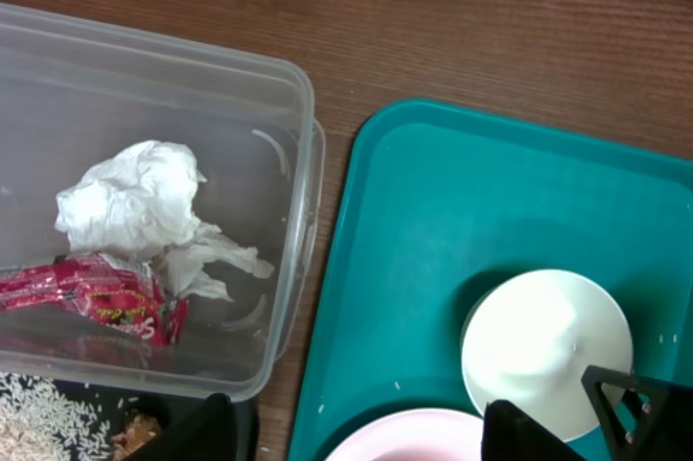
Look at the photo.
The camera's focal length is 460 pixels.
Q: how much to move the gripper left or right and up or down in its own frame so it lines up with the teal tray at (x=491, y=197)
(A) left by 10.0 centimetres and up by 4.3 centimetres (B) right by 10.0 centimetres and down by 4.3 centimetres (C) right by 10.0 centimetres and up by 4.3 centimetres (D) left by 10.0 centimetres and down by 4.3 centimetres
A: (B)
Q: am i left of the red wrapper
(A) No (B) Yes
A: (A)
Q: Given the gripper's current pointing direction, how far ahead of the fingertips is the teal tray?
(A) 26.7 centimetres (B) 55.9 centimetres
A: (A)
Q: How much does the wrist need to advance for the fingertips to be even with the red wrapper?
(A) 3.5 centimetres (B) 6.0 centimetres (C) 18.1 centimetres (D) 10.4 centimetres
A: (C)
